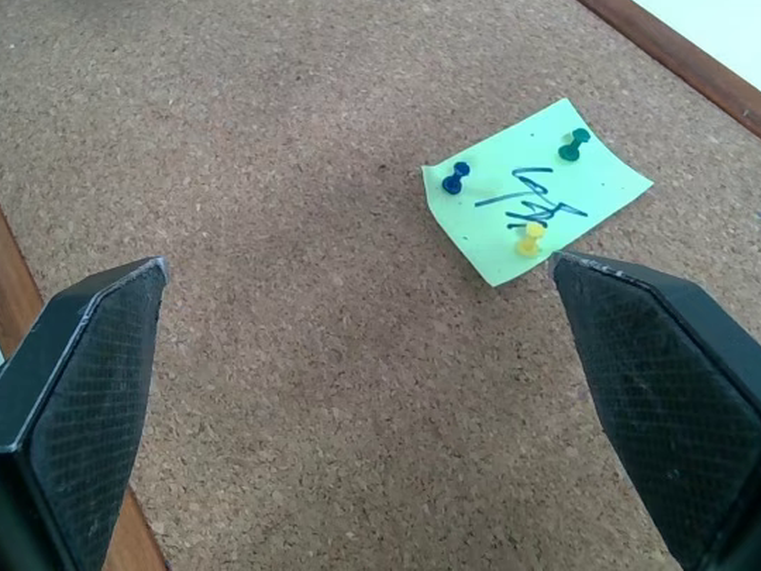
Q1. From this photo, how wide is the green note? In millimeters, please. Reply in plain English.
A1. About 52 millimetres across.

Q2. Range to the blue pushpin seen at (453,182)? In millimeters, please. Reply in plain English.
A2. The depth is 212 millimetres.

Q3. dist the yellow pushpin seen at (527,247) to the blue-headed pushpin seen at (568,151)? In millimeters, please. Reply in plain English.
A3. Straight line: 47 millimetres.

